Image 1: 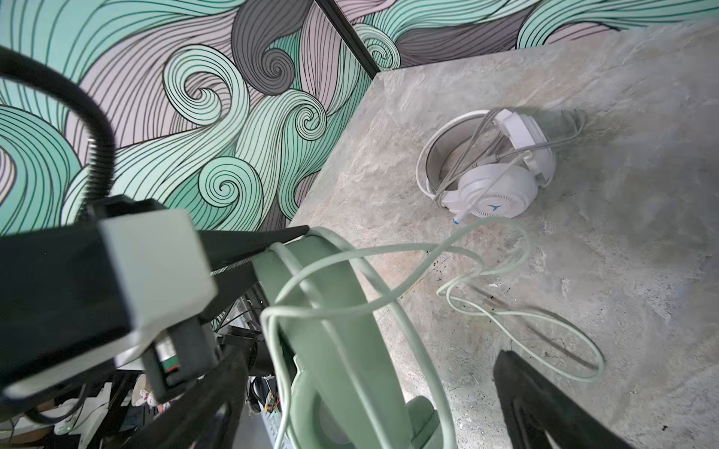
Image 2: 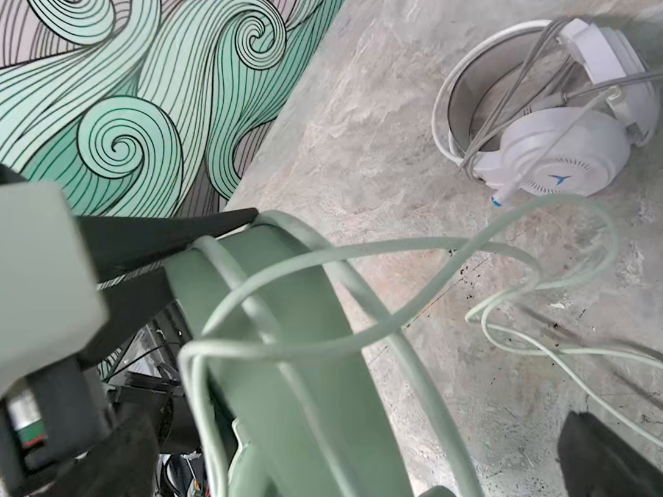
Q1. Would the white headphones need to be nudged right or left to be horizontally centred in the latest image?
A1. Left.

